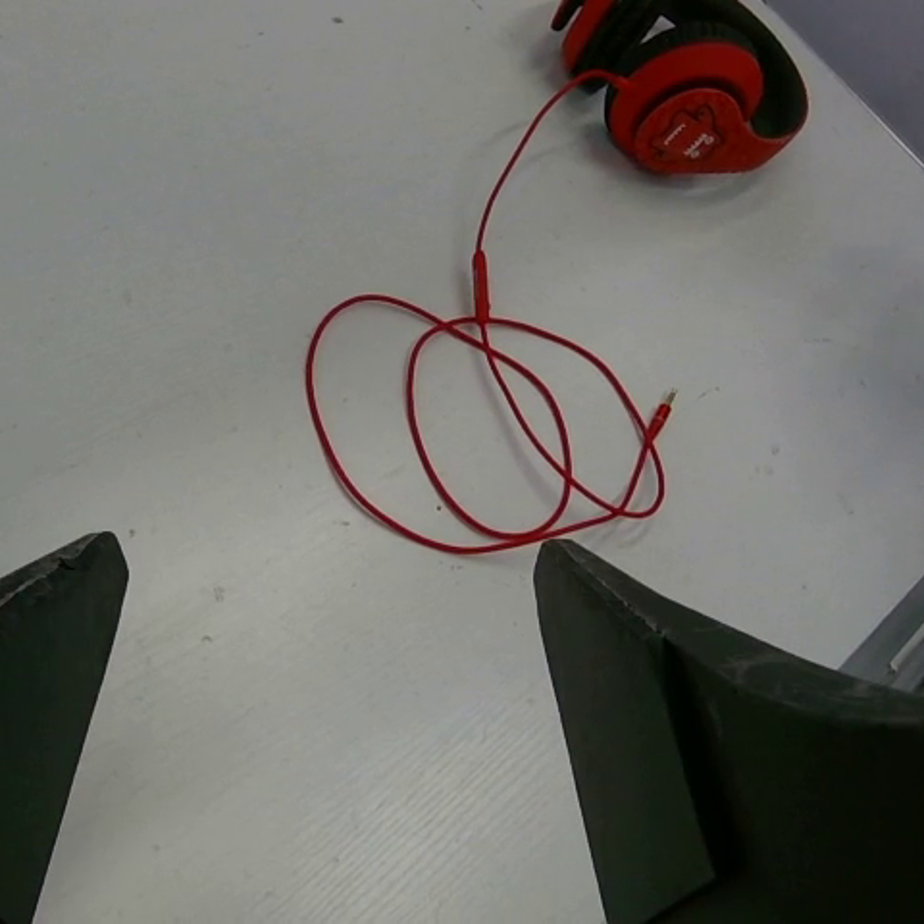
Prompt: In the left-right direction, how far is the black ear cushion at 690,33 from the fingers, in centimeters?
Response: Something like 19.8 centimeters right.

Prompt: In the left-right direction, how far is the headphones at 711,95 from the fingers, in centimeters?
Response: Something like 21.1 centimeters right.

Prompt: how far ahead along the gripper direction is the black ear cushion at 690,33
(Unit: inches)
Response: 15.4 inches.

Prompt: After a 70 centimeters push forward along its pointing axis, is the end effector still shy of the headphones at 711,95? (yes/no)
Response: No.

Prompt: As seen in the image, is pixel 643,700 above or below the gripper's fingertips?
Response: Pixel 643,700 appears below the gripper's fingertips in the image.

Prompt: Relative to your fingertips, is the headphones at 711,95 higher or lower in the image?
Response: In the image, the headphones at 711,95 appears higher than the fingertips.

